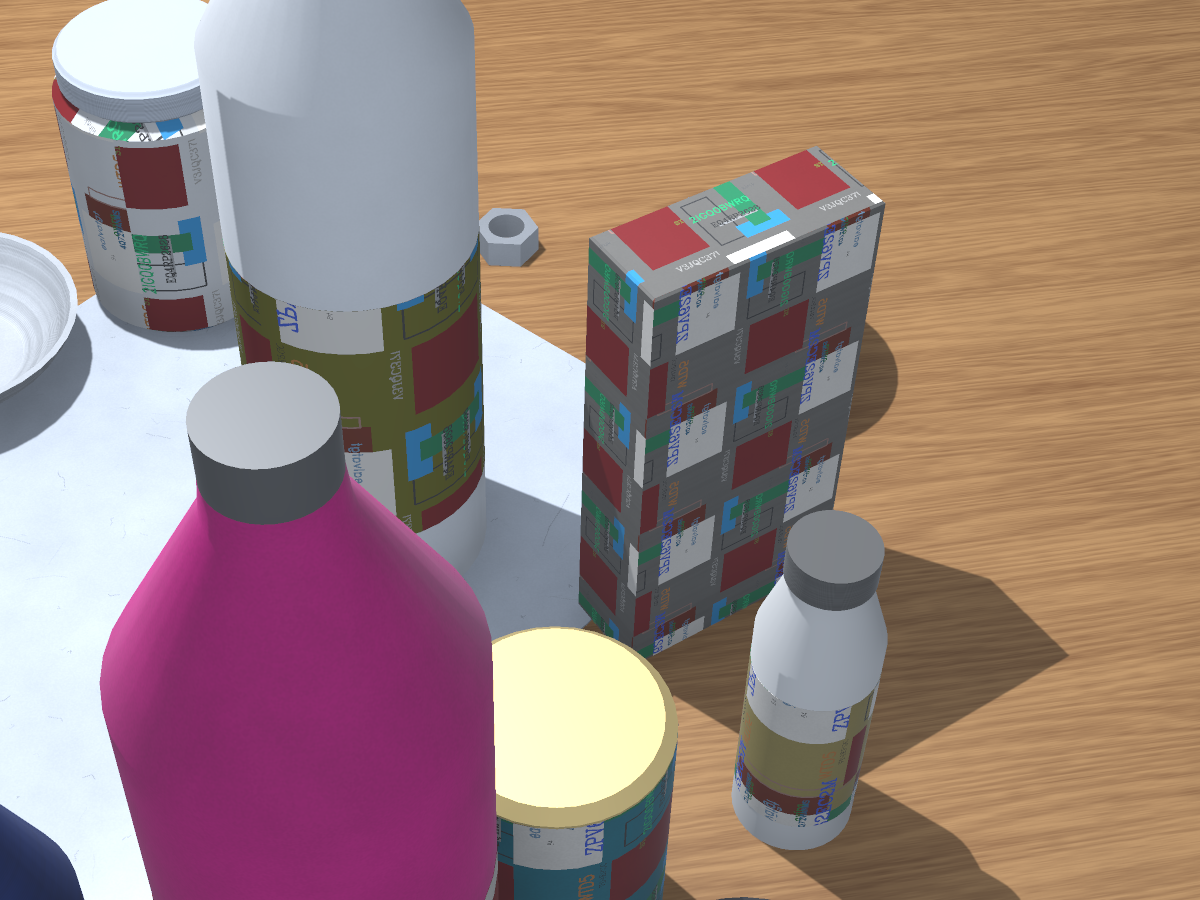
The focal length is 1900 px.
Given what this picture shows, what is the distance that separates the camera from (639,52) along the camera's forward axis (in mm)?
1006

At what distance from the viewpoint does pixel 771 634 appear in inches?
23.73

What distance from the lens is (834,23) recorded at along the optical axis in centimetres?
103.0

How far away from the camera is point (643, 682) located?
58.1 centimetres

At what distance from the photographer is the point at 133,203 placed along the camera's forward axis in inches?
30.90

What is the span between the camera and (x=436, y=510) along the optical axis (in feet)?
2.33

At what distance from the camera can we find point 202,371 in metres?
0.83

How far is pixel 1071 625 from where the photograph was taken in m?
0.74

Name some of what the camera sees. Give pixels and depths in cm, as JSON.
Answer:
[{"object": "jar", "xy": [142, 162], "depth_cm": 76.9}, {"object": "box", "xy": [718, 391], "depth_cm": 63.8}]

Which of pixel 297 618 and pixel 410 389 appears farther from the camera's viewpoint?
pixel 410 389

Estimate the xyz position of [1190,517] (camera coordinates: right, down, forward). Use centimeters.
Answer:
(24.3, 2.8, 78.4)

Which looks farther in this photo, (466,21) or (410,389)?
(410,389)

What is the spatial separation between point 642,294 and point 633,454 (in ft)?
0.24

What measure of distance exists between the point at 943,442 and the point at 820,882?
0.741 ft

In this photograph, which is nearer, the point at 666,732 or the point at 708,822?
the point at 666,732

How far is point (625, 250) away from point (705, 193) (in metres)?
0.04

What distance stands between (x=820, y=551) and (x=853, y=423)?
242mm

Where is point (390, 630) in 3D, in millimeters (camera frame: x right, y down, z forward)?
(-44, 38, 398)
